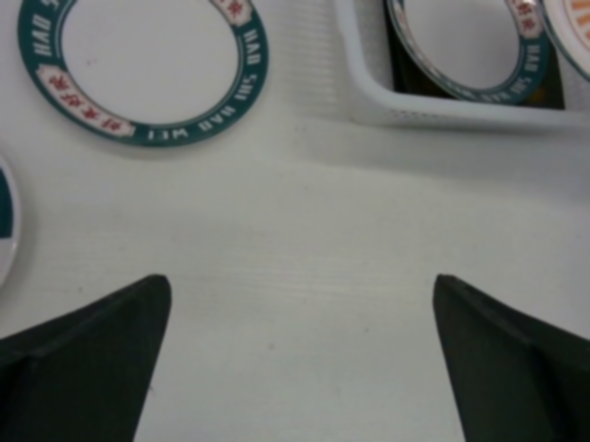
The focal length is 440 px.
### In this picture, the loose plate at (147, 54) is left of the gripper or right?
left

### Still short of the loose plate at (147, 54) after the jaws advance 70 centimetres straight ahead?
no

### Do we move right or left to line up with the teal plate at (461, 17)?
right

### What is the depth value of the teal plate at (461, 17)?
47.0 centimetres

